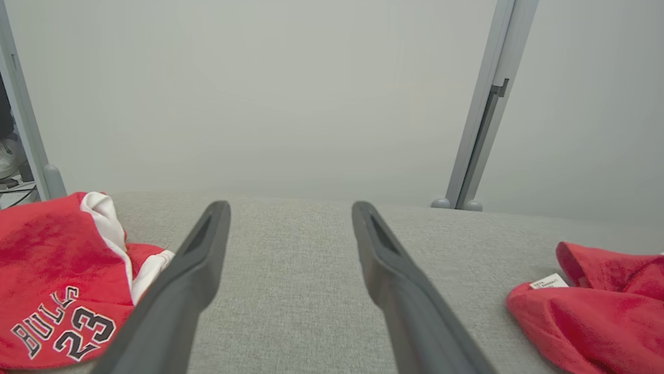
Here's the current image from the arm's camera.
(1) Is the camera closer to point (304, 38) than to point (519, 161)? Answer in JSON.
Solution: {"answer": true}
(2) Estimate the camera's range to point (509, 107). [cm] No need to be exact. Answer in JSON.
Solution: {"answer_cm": 65}
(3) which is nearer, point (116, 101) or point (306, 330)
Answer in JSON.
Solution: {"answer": "point (306, 330)"}
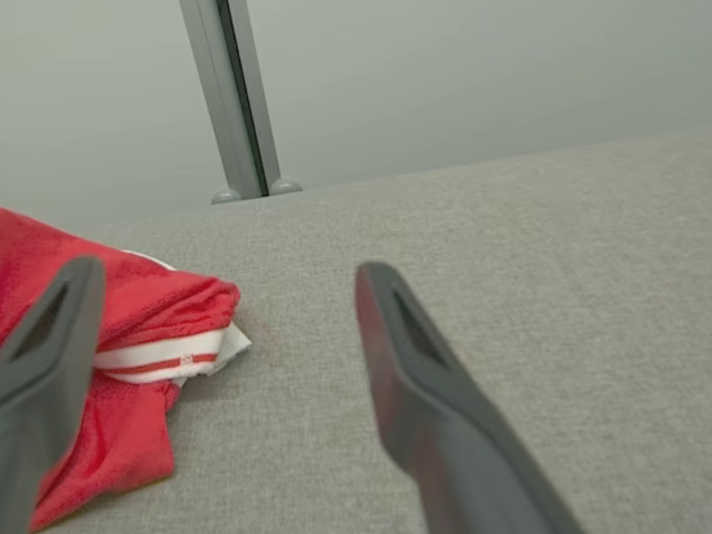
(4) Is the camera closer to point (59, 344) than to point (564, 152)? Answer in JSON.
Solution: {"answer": true}
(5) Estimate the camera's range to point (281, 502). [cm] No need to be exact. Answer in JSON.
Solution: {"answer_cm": 22}
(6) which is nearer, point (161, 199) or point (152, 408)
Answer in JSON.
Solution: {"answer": "point (152, 408)"}
